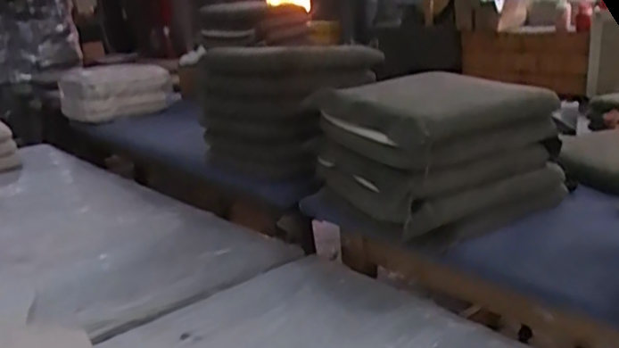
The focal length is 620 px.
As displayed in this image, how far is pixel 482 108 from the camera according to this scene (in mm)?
1224

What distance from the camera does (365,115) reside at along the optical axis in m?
1.34

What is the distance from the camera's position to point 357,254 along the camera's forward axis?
5.202ft

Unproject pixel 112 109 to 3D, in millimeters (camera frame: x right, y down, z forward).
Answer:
(-892, -293, 2806)

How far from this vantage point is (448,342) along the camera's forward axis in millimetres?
1197

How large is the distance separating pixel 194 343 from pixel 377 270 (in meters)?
0.53

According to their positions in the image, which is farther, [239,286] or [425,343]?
[239,286]

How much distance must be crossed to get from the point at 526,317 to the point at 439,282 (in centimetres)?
18.5

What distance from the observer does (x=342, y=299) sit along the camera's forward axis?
1.41 metres

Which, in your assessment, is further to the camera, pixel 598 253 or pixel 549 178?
pixel 549 178

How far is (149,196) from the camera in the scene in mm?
2304

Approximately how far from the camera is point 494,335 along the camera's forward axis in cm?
123.1

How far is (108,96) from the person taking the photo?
8.692ft

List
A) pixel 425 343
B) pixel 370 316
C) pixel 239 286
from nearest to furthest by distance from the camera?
pixel 425 343 → pixel 370 316 → pixel 239 286

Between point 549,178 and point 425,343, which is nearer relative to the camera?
point 425,343

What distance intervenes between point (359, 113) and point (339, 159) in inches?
7.29

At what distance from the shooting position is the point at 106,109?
2811 mm

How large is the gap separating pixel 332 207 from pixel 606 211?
656 millimetres

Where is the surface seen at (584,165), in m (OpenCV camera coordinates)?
(0.694, -0.021, 1.561)

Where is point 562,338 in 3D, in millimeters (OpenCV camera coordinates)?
(878, 571, 2148)

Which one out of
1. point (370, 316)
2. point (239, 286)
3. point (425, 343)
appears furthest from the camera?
point (239, 286)

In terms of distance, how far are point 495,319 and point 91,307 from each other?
4.668 feet

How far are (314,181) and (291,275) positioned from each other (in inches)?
10.91
